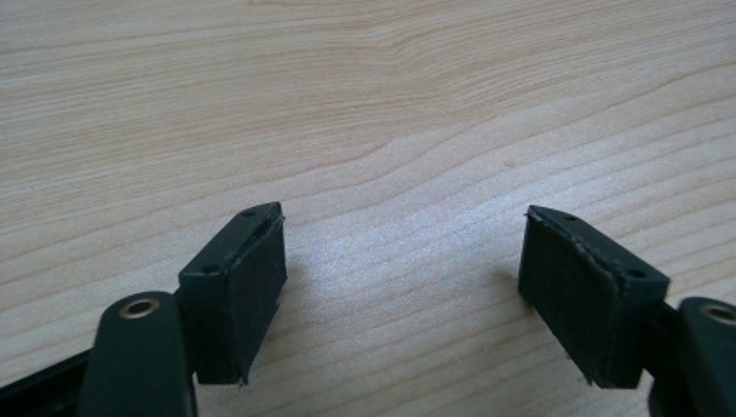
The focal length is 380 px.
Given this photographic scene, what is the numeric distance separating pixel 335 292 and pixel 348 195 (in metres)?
0.03

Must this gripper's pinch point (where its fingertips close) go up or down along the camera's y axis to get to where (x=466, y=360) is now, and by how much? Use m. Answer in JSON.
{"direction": "down", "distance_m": 0.031}

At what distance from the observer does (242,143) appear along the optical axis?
130 millimetres

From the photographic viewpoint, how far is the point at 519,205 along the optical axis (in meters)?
0.12

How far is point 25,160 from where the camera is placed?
12.6 centimetres

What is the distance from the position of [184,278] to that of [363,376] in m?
0.05

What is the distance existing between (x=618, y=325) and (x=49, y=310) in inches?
5.31

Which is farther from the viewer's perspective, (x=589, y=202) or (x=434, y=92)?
(x=434, y=92)

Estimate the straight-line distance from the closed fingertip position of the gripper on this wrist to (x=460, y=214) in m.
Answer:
0.02

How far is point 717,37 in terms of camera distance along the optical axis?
6.30 inches

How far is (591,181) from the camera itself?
4.85 inches

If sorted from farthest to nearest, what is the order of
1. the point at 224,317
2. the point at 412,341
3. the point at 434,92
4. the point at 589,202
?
the point at 434,92 > the point at 589,202 > the point at 412,341 > the point at 224,317

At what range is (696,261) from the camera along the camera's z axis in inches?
4.31

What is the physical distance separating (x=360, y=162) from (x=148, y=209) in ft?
0.22

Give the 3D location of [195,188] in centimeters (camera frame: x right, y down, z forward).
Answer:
(-5.6, -0.7, 12.1)

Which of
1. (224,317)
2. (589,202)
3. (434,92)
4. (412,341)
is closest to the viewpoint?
(224,317)

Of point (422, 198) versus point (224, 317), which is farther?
point (422, 198)

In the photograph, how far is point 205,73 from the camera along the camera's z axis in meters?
0.15

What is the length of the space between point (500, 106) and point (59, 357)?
0.15m

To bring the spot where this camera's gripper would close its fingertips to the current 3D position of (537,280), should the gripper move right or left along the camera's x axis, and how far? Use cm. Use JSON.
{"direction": "right", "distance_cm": 2.9}

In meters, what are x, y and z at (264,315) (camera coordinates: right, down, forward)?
(-0.022, 0.023, 0.080)

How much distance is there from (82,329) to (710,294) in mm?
172

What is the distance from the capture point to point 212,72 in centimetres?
14.7

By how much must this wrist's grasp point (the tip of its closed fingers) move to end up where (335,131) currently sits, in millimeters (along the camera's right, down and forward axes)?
(-21, -35, 19)

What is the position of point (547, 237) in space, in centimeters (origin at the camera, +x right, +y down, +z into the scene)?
(3.9, 0.6, 8.2)

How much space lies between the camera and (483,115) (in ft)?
0.45

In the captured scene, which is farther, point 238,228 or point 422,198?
point 422,198
